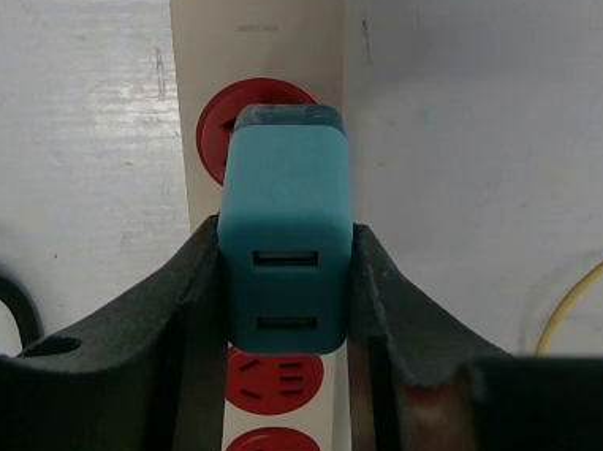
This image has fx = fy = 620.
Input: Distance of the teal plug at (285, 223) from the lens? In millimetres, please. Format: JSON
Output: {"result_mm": 118}
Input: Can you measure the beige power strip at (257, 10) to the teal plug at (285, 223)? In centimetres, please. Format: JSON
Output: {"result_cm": 6}
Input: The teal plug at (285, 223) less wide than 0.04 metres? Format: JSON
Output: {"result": true}
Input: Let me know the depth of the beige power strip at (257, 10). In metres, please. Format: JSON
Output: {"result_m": 0.16}
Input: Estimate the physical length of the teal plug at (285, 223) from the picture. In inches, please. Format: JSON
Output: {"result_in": 2}
